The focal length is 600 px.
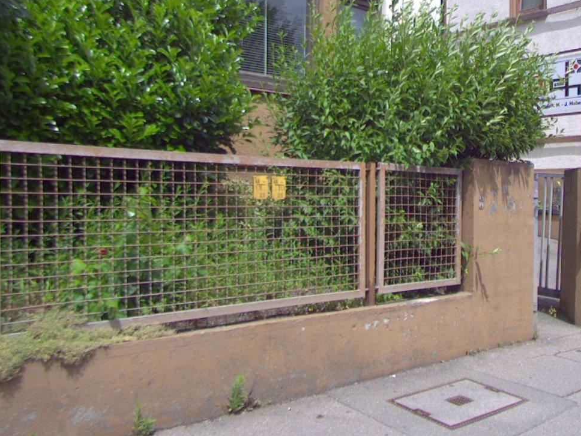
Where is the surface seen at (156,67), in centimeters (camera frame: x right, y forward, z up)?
(-96, 450, 106)

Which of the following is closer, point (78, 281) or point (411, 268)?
point (78, 281)

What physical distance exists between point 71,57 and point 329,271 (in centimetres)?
247

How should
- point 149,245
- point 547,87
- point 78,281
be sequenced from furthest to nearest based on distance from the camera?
1. point 547,87
2. point 149,245
3. point 78,281

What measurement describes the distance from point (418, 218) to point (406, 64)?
4.21ft

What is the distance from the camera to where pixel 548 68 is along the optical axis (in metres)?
5.96

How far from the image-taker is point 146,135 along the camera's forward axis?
4.42 meters

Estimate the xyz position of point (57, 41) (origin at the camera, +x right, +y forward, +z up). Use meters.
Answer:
(-1.49, 4.10, 1.11)

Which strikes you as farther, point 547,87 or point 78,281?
point 547,87

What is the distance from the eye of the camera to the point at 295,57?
5.62 m

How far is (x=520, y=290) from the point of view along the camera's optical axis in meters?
7.88

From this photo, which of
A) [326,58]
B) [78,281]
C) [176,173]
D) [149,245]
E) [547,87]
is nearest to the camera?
[78,281]

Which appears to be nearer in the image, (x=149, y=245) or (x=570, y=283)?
(x=149, y=245)

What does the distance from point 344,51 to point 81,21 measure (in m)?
2.02

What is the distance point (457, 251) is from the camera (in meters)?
4.91

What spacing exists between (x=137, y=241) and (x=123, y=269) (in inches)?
29.2

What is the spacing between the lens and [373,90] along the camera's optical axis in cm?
481

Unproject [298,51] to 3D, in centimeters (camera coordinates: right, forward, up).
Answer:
(8, 526, 142)

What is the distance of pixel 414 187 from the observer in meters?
4.68

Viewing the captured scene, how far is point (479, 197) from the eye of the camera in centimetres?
482

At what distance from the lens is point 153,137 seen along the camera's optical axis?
4.46 m

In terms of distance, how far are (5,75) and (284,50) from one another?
2.55 meters

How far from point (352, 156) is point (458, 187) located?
936mm
